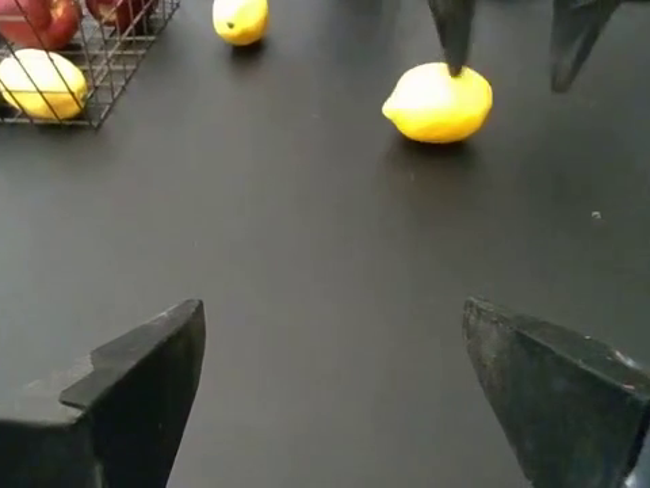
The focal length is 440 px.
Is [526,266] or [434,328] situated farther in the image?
[526,266]

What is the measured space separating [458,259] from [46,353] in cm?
23.1

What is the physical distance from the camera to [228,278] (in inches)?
9.82

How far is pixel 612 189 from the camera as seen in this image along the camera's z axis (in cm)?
29.8

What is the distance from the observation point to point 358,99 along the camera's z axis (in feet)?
1.193

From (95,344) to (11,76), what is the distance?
23.8 cm

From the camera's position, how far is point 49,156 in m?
0.318

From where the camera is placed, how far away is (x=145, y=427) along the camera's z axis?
7.1 centimetres

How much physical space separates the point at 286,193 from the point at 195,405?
0.487 feet

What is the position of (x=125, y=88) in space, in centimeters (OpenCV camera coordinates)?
(-17.7, -13.8, 37.6)

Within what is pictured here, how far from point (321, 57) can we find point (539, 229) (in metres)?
0.249

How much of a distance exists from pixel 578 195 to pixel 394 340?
0.542 ft

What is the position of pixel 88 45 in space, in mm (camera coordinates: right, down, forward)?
(-240, -202, 426)

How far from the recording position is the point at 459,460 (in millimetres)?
190

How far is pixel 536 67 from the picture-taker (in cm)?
39.5

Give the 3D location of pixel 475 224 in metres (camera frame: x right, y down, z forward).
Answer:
(0.092, -0.012, 0.278)

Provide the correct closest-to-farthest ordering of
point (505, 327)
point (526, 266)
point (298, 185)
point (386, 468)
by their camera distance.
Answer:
point (505, 327) → point (386, 468) → point (526, 266) → point (298, 185)

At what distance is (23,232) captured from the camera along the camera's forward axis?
0.270m

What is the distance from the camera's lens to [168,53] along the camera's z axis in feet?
1.362

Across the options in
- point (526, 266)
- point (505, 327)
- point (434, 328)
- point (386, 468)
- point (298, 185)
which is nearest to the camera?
point (505, 327)

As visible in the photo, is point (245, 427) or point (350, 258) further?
point (350, 258)

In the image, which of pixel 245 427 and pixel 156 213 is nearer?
pixel 245 427

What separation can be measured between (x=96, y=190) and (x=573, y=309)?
30.4cm
